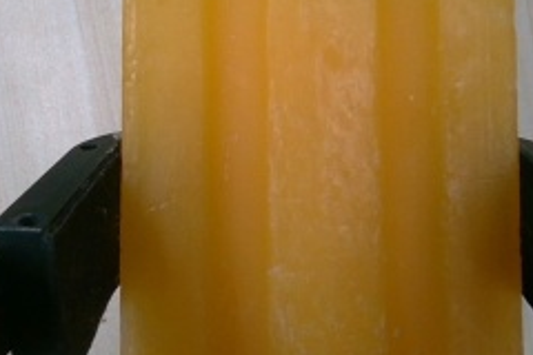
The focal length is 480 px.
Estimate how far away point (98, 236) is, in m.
0.08
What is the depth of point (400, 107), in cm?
7.7
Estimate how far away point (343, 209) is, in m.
0.07
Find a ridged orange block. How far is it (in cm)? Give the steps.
Location: (323, 260)
Endpoints: (125, 155), (516, 155)
Size in pixels = 516 − 125 = 391 px
Real size ≈ 6.3 cm
Distance = focal length × real size / size in pixels = 480 × 6.3 / 391 = 7.7 cm
